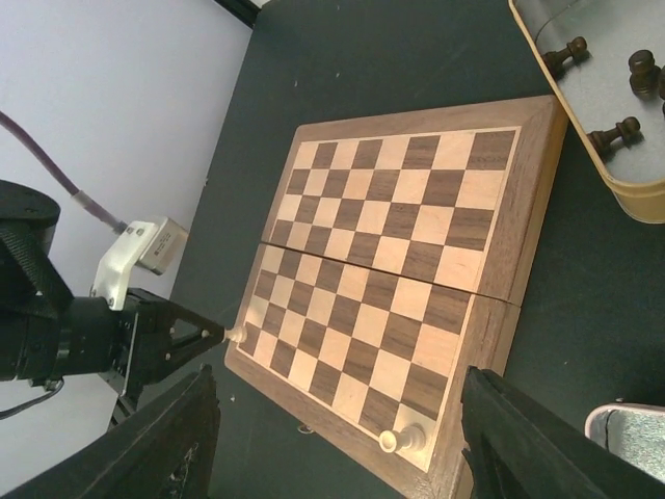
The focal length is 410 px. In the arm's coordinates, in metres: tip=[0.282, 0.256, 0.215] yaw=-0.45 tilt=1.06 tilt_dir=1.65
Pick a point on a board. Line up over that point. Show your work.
Board: at (387, 285)
Spot straight below the gripper: (577, 407)
Gap right in the picture ≈ -0.112 m
Gap up in the picture ≈ 0.094 m
Picture right, in the arm's axes = (cos(yaw), sin(yaw)) = (cos(-0.45), sin(-0.45)) = (0.900, -0.435)
Picture up, in the arm's axes = (-sin(yaw), cos(yaw)) = (0.435, 0.900)
Move = gap right × picture right + gap up × picture up = -0.112 × (0.900, -0.435) + 0.094 × (0.435, 0.900) = (-0.060, 0.133) m
New position = tip + move = (0.282, 0.256) + (-0.060, 0.133) = (0.222, 0.389) m
Distance to move = √((-0.060)² + 0.133²) = 0.146 m
Lined up already (within 0.02 m)? 0.146 ≥ 0.02, so no
